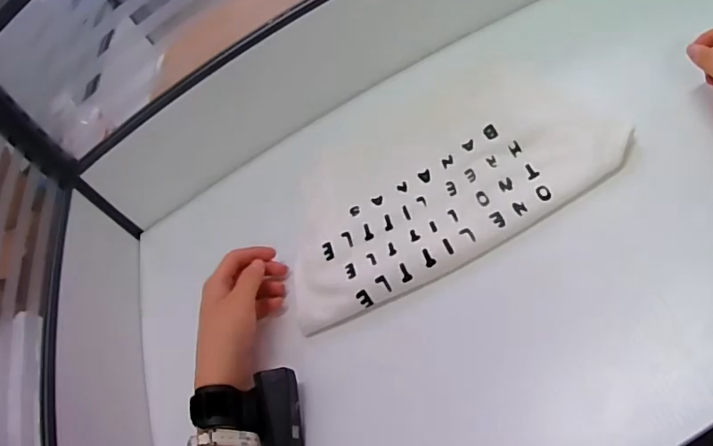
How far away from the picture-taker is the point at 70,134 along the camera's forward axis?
614mm

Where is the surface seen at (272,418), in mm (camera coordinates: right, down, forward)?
(-74, 155, 424)

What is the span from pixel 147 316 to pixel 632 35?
2.101 ft

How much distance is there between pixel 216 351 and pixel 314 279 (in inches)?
4.42

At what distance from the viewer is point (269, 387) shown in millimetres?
434

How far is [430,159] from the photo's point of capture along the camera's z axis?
0.531 metres

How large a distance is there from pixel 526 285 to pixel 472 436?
0.406ft

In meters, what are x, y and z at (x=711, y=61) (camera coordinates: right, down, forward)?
(0.284, -0.136, 0.367)

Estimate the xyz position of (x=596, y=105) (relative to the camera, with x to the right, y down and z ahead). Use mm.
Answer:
(223, -112, 473)

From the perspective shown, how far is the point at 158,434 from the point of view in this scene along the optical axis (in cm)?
52.9

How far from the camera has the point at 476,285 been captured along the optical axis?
1.394 feet

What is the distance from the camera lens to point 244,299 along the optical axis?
0.481 meters

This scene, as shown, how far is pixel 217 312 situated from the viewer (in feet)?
1.548

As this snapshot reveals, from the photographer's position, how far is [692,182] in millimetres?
382

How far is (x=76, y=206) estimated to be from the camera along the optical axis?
1.981ft
